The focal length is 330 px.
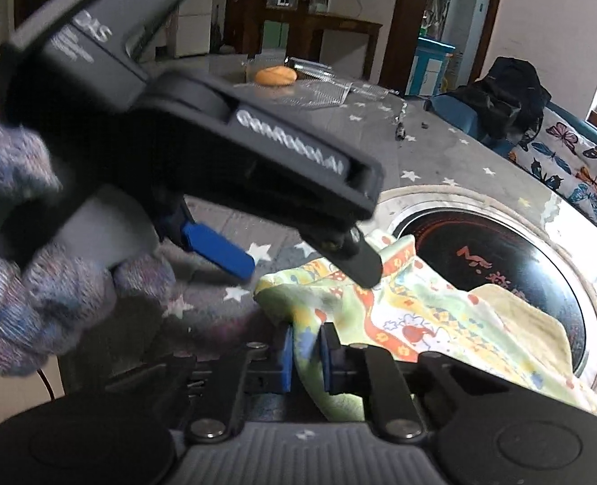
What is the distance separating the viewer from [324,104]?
565mm

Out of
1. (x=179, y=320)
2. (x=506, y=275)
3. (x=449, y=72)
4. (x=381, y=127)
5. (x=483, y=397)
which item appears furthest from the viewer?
(x=449, y=72)

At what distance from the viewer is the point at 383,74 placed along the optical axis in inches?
101.29

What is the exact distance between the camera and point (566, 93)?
4.447 ft

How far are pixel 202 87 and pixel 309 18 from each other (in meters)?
2.593

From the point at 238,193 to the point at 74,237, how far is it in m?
0.061

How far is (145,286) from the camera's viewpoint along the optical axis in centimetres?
12.1

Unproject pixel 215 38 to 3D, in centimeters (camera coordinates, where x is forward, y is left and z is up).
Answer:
(410.8, 124.4, 301.6)

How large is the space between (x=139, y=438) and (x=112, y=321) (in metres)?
0.178

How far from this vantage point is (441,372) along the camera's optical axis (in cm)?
7.5

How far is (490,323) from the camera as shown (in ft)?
0.680

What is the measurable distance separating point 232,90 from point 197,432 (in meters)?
0.089

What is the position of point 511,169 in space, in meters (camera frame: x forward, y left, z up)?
(0.494, -0.381, 0.133)

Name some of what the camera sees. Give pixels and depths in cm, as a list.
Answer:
- cooktop (485,253): 30.7 cm
- cloth (431,321): 20.2 cm
- black bag (508,92): 132.0 cm

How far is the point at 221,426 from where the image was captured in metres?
0.055

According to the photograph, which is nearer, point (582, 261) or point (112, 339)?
point (112, 339)

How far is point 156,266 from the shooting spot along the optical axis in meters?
0.127

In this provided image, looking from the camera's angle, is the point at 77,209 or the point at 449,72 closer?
the point at 77,209
